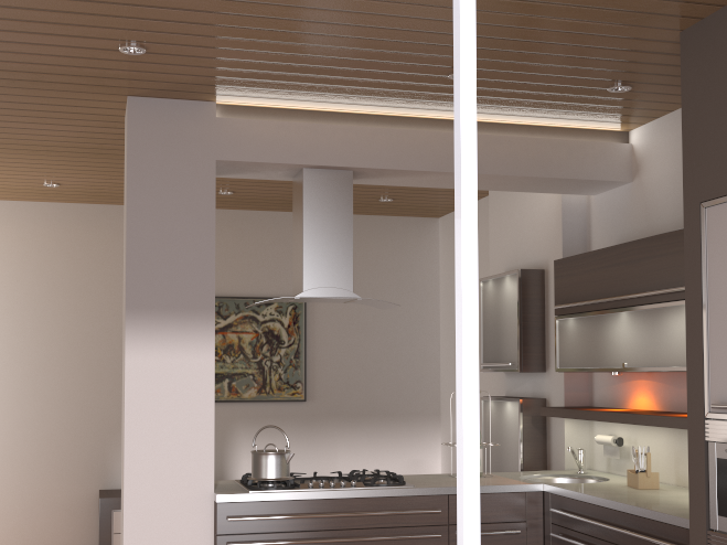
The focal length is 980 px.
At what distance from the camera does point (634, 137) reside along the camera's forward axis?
5.10 m

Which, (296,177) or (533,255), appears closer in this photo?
(296,177)

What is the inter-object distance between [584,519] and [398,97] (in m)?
2.06

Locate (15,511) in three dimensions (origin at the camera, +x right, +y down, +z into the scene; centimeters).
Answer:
(-248, 170, 688)

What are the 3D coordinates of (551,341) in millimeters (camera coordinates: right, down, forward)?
(1076, 397, 5614)

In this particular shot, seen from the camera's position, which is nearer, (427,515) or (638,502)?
(638,502)

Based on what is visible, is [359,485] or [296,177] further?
[296,177]

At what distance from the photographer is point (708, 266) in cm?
346

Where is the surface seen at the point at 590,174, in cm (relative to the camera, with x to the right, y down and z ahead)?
(116, -50, 505)

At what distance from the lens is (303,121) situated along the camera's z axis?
15.4 ft

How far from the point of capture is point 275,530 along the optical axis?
14.3ft

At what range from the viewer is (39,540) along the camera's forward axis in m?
6.90

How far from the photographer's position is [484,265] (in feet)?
23.0

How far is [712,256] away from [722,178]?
0.27 meters

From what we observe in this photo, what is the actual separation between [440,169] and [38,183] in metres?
3.01

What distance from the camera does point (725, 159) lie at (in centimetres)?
339

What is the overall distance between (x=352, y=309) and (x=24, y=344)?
8.08 ft

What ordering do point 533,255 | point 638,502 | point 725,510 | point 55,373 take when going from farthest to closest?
1. point 55,373
2. point 533,255
3. point 638,502
4. point 725,510

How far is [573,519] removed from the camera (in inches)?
174

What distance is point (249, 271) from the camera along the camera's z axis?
7.50 metres

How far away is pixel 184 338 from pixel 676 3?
2.46m

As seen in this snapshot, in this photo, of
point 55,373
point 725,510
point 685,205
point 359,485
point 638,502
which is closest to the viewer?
point 725,510

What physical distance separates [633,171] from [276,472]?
239cm
